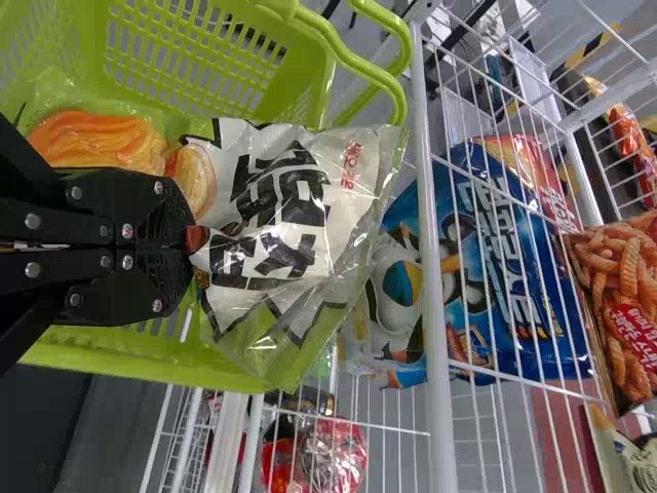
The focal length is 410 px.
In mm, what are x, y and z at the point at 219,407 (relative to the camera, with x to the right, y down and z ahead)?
(-240, 345, 848)

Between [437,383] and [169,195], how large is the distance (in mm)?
165

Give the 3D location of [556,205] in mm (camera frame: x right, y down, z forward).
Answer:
(238, -41, 428)

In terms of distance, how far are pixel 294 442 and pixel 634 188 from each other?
3.710 ft

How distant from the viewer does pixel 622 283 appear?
0.309m

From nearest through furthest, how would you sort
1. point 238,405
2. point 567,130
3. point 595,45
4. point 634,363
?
point 634,363
point 567,130
point 238,405
point 595,45

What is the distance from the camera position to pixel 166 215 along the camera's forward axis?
0.149m

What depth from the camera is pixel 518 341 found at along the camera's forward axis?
1.223 feet

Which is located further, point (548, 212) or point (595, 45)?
point (595, 45)

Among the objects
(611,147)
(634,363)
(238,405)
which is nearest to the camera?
(634,363)

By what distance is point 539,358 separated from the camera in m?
0.352

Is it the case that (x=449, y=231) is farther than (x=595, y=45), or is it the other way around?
(x=595, y=45)

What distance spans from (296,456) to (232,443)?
187 mm

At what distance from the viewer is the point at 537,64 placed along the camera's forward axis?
6.540 ft

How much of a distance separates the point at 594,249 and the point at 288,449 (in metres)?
0.467

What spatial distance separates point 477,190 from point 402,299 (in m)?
0.144

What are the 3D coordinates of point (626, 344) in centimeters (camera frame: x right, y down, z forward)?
(21.5, 7.4, 29.3)

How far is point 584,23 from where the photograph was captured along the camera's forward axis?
2.063m

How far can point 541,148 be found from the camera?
47.0 cm

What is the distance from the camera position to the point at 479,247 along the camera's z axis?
41.3 cm

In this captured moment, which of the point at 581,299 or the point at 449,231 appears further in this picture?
the point at 449,231

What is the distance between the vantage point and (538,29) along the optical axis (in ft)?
7.693

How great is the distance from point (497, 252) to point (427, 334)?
0.207 m
